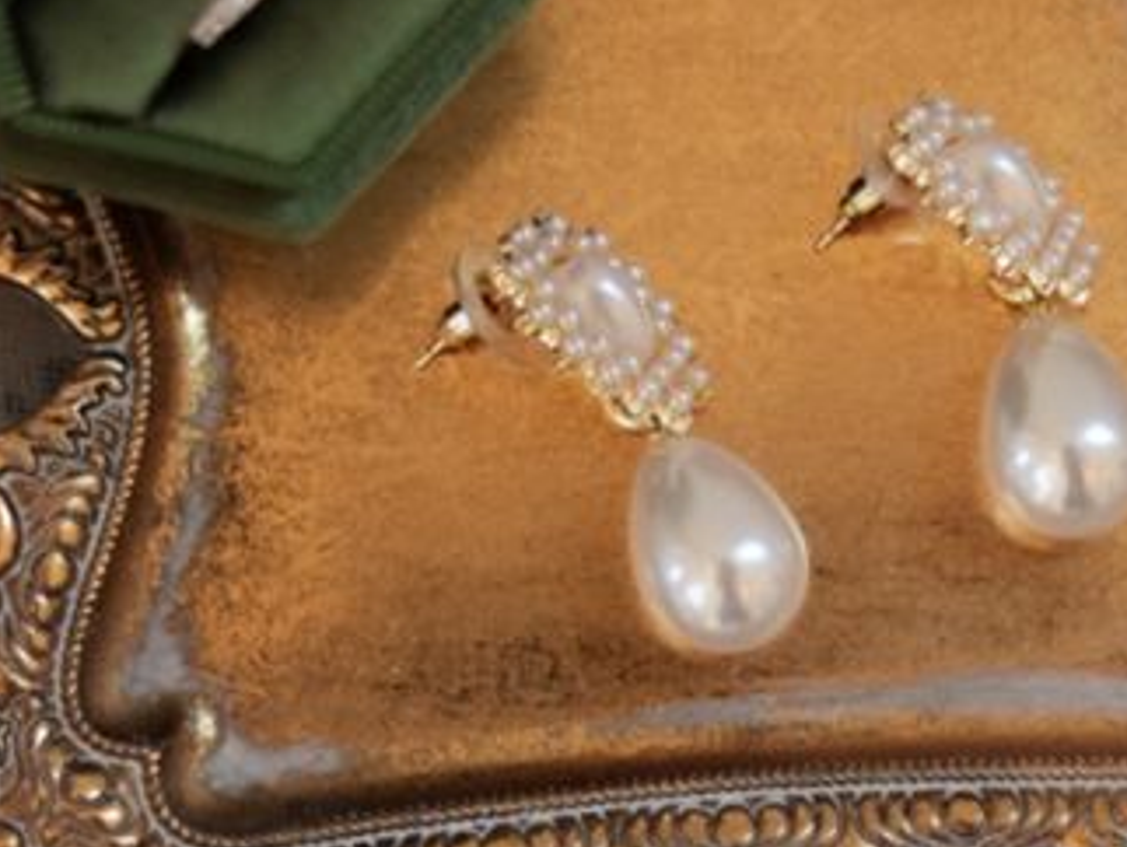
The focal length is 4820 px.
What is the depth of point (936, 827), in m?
0.357
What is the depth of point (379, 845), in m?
0.357
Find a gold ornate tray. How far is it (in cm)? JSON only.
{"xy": [715, 92], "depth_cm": 35.9}
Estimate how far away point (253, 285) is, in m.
0.357
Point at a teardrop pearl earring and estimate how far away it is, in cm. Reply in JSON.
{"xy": [1048, 355], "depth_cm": 35.1}
